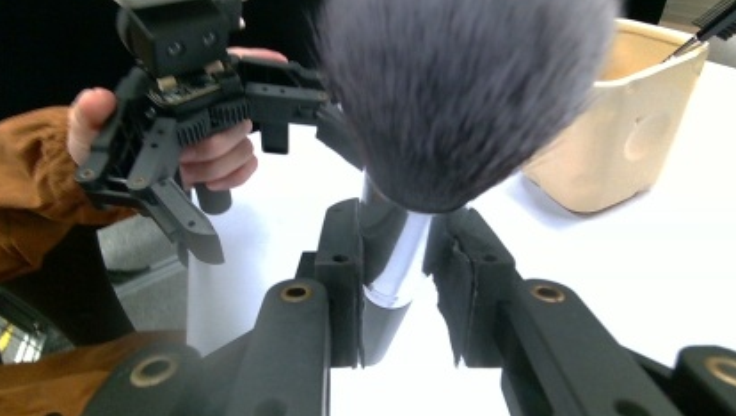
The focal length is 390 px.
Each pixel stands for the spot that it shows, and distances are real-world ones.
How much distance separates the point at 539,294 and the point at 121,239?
6.365ft

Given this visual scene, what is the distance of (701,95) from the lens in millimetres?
365

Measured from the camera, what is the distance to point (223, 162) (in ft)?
0.785

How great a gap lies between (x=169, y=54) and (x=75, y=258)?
1.060 feet

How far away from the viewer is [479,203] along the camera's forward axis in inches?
12.78

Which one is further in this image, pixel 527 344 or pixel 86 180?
pixel 86 180

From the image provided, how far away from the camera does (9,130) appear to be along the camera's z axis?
26.8 cm

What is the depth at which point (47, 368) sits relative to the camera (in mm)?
383

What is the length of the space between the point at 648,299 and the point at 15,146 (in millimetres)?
427

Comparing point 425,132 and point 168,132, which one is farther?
point 168,132

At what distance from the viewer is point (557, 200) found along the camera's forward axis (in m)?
0.298

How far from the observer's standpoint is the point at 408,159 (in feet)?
0.211

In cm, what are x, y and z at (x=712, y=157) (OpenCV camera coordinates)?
(27.0, -4.0, 30.4)

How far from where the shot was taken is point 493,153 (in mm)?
61

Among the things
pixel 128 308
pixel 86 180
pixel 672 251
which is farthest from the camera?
pixel 128 308

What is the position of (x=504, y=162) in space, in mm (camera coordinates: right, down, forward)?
(22, -7, 62)

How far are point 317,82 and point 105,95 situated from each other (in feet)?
0.372
